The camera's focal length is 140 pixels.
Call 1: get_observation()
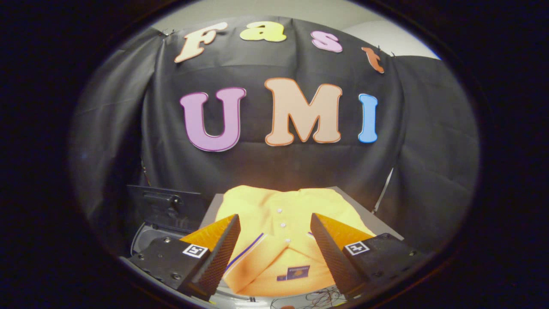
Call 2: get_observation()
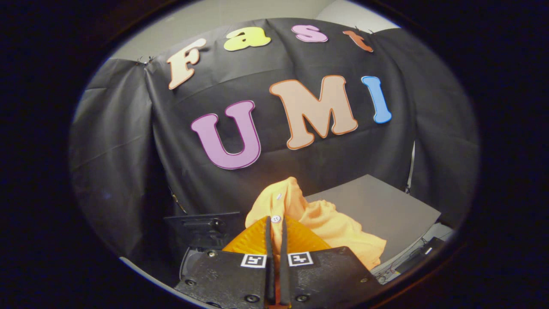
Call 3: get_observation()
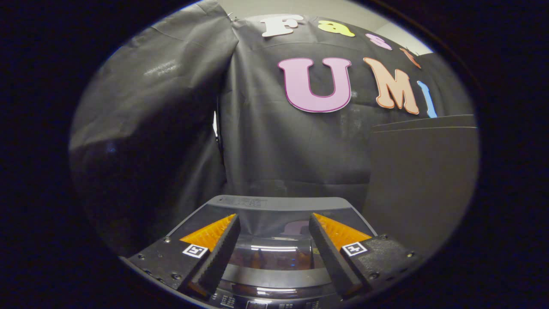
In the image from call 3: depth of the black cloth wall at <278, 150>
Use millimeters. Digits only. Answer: 538
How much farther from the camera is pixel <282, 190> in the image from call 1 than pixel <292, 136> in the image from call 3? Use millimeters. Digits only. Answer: 118
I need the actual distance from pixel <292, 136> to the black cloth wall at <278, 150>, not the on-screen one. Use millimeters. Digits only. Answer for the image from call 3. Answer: 82
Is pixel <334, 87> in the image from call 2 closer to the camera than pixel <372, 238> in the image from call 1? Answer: no
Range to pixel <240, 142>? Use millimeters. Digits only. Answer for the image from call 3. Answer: 461
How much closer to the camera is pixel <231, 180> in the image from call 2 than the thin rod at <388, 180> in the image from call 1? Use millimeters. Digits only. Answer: 151
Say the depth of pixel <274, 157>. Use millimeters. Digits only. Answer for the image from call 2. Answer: 573
